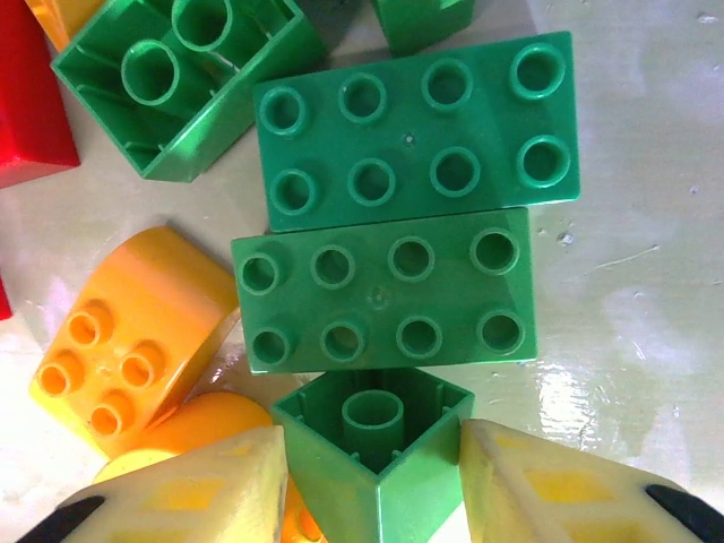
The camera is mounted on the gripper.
To crop this photo so the orange lego at (152, 316) stays in but the small green brick at (433, 291) is cut off, which side should I trim from, left or right?
=> right
Which way should the gripper drift, left or right, to bump into the orange lego at (152, 316)?
=> left
Counting the green lego at (164, 72) and the small green brick at (433, 291), how many lie further left in the image than the small green brick at (433, 291): none or one?
=> one
If fog creeps into the image from the top edge, which of the small green brick at (433, 291) or the green lego at (164, 72) is swallowed first?
=> the green lego
